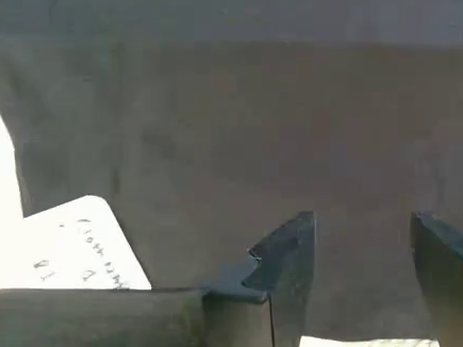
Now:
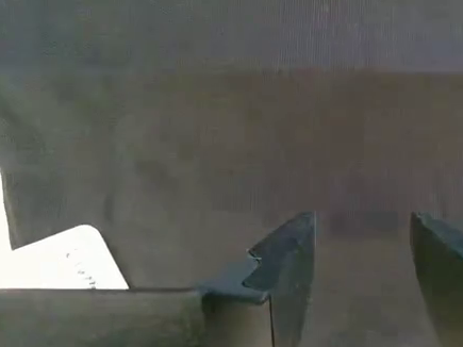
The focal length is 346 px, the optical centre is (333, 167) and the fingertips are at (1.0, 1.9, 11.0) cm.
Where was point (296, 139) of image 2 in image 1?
[296, 111]
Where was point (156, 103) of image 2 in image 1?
[163, 75]
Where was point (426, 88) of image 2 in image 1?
[419, 63]
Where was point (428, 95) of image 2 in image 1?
[421, 69]
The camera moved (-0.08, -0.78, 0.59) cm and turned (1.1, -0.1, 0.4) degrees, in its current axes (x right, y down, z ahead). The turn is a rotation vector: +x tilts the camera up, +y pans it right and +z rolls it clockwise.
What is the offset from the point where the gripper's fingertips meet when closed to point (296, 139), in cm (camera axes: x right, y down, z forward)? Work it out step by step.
Same point in image 1: (296, 111)
Lens distortion: small
Corrected for the turn = (296, 111) rotated by (-1.1, 0.1, -0.4) degrees = (296, 118)
Shift in y = 118 - 139 = -21 px
Pixels from centre = 118 - 167 = -49 px
Depth = (focal length × move down - pixels from centre × move ahead) / shift = (346 × (-0.78) - (-49) × 0.59) / (-21) = (-269.88 - (-28.91)) / (-21) = -240.97 / (-21) = 11.5 cm
Right of the camera = (x - centre x) × depth / focal length = (296 - 333) × 11.5 / 346 = -1.2 cm
Down from the camera = (y - centre y) × depth / focal length = (139 - 167) × 11.5 / 346 = -0.9 cm
From the fingertips = (right, down, depth) - fingertips = (-1.2, -0.9, 11.5) - (1.0, 1.9, 11.0) = (-2.2, -2.8, 0.5) cm
Between the fingers? no
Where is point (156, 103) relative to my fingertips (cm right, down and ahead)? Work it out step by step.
Same point in image 1: (163, 75)
Lens distortion: small
Corrected for the turn = (163, 75) rotated by (-1.1, 0.1, -0.4) degrees = (164, 83)
Shift in y = 83 - 103 = -20 px
Pixels from centre = 83 - 167 = -84 px
Depth = (focal length × move down - pixels from centre × move ahead) / shift = (346 × (-0.78) - (-84) × 0.59) / (-20) = (-269.88 - (-49.56)) / (-20) = -220.32 / (-20) = 11.0 cm
Right of the camera = (x - centre x) × depth / focal length = (156 - 333) × 11.0 / 346 = -5.6 cm
Down from the camera = (y - centre y) × depth / focal length = (103 - 167) × 11.0 / 346 = -2.0 cm
From the fingertips = (right, down, depth) - fingertips = (-5.6, -2.0, 11.0) - (1.0, 1.9, 11.0) = (-6.6, -3.9, 0.0) cm
Between the fingers? no
